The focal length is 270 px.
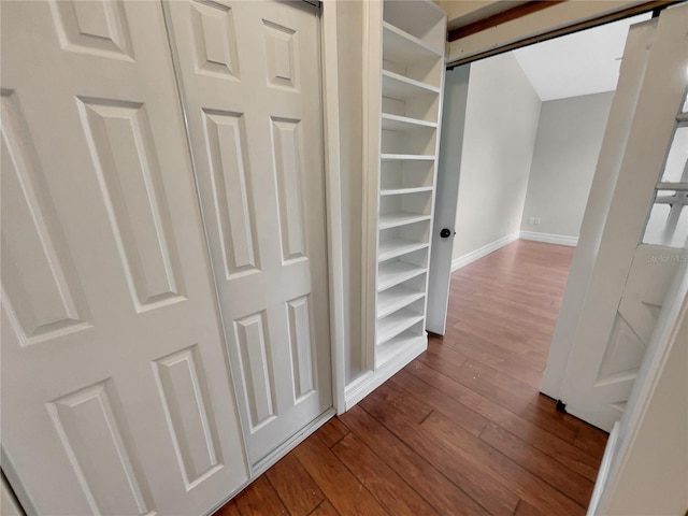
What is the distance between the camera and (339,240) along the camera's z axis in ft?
4.28

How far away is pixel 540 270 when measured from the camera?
390 centimetres

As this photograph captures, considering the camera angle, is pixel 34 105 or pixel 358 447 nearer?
pixel 34 105

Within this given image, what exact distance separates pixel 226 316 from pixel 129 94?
2.52 feet

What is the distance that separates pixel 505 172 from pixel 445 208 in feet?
11.0

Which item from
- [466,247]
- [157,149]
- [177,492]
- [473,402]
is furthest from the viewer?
[466,247]

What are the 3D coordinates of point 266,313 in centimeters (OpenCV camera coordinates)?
(-34, 24, 117)

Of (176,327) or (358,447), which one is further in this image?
(358,447)

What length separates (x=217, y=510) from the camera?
117 centimetres

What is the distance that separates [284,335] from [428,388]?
3.75 ft

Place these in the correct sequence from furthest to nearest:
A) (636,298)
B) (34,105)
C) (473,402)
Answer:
(473,402) > (636,298) > (34,105)

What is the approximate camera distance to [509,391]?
1.77 m

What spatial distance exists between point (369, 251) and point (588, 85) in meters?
5.46

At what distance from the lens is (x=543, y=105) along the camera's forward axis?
5.03 metres

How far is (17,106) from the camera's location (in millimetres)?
595

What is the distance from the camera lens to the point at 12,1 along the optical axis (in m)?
0.56

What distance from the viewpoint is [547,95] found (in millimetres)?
4781

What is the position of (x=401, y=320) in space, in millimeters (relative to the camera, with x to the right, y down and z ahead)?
(435, 476, 2008)

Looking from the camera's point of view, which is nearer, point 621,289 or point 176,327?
point 176,327

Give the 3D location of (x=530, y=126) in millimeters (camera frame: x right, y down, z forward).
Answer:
(3414, -2410, 4859)

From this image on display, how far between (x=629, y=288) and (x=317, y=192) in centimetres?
157

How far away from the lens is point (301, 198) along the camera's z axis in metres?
1.17

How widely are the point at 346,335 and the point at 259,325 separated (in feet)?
1.84
